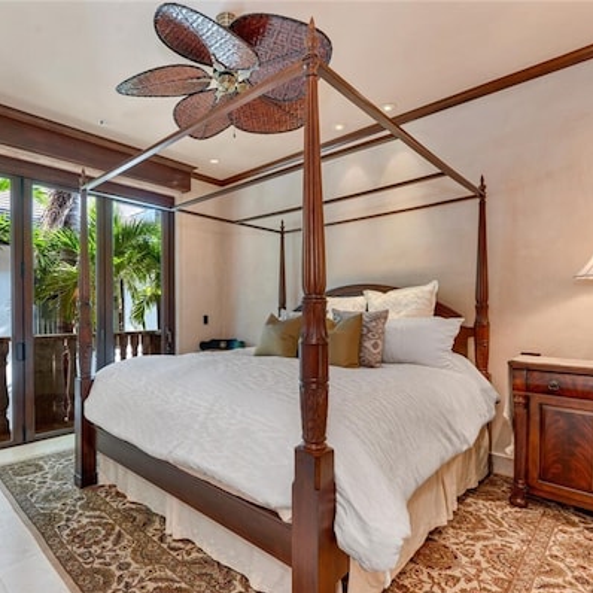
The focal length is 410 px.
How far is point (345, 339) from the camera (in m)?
2.56
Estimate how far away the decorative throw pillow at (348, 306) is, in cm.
329.2
